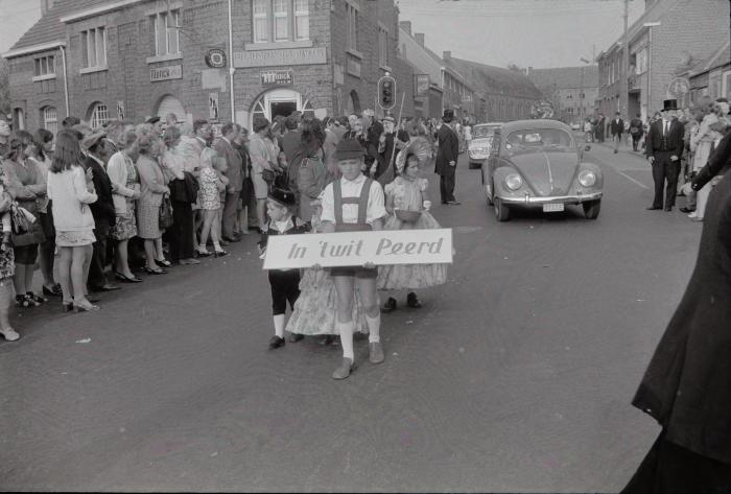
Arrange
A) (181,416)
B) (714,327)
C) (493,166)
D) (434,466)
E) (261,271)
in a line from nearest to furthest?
(714,327) → (434,466) → (181,416) → (261,271) → (493,166)

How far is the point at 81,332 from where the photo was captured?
7.36 metres

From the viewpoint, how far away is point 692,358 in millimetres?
2893

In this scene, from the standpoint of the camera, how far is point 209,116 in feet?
90.4

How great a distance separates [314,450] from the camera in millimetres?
4195

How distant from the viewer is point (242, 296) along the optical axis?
28.6 ft

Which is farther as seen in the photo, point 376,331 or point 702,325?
point 376,331

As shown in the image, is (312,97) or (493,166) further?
(312,97)

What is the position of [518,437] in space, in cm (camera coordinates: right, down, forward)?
(87, 108, 434)

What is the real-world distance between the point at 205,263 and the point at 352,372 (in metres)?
5.76

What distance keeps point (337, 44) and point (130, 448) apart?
24046 millimetres

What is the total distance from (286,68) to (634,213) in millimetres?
15072

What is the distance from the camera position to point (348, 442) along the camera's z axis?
431 centimetres

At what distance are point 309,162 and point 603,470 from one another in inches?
219

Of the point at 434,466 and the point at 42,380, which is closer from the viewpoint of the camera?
the point at 434,466

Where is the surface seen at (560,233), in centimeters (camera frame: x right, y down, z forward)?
(317, -22, 1237)

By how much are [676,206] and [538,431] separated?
12.5 metres

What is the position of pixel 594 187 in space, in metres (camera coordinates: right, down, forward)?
(4.05, -1.05, 13.42)

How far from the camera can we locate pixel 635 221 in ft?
43.9

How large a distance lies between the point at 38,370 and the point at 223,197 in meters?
6.38

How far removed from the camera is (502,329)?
675 cm

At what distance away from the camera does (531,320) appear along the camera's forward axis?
23.0 feet

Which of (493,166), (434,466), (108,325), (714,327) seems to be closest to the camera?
(714,327)
